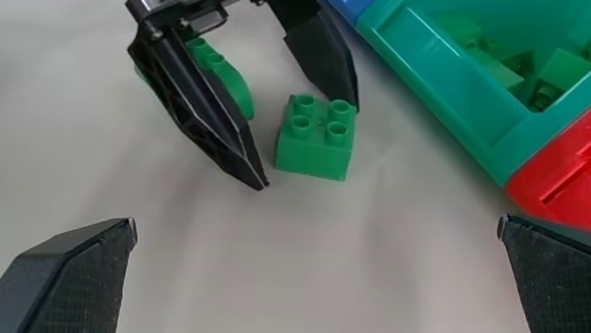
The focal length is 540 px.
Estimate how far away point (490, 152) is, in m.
0.224
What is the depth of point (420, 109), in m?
0.278
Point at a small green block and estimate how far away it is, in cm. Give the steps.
Location: (564, 68)
Edges: (558, 88), (574, 55)
Apparent span = √((574 - 558)² + (88 - 55)²) = 37 px
Actual span ≈ 1.7 cm
Depth = focal length × actual span / apparent span = 540 × 1.7 / 37 = 24.8 cm
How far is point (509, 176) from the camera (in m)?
0.215
